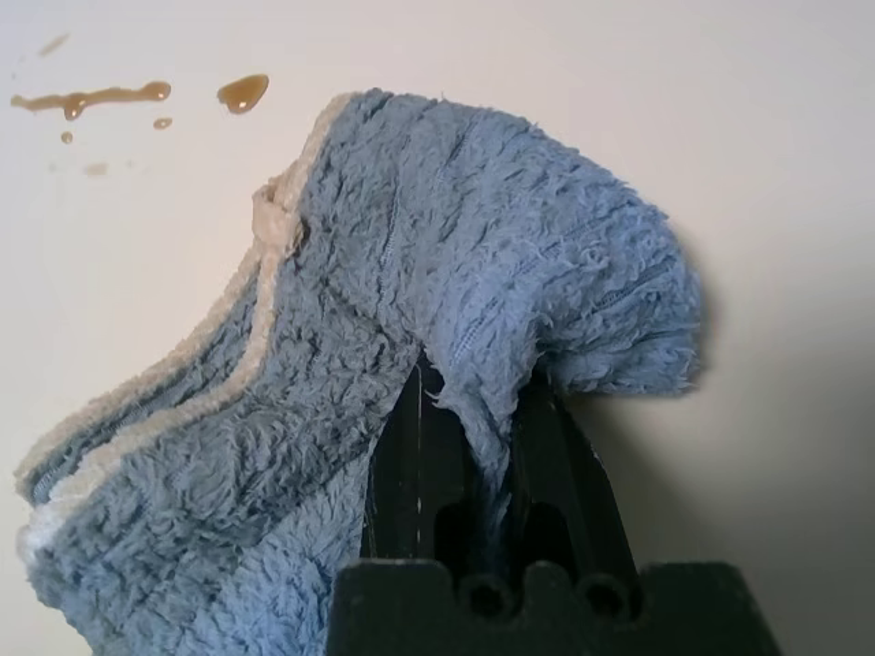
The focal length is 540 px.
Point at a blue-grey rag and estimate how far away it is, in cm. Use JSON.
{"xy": [507, 246], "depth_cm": 9.9}
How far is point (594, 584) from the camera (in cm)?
6.1
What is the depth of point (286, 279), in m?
0.125
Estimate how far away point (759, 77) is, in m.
0.123
